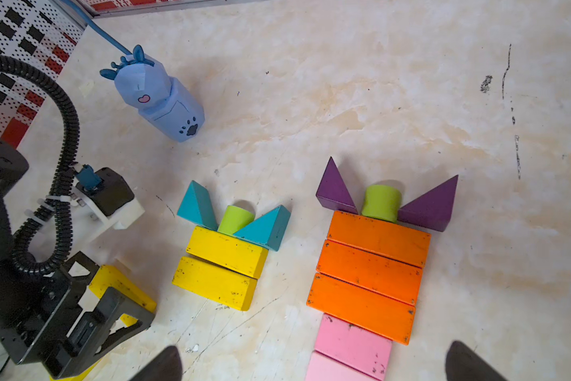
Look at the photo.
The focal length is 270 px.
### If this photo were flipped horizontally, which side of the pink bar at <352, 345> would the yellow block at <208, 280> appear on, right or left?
Right.

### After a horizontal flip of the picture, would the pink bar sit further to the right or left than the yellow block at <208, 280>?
Left.

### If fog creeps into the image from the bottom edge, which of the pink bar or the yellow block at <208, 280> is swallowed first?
The pink bar.

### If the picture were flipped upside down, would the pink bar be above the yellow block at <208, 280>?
Yes.

